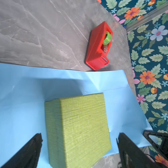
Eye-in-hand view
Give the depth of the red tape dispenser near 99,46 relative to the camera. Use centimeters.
approx. 31.1 cm
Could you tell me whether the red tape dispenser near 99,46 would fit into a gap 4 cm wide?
no
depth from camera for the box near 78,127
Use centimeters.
approx. 17.5 cm
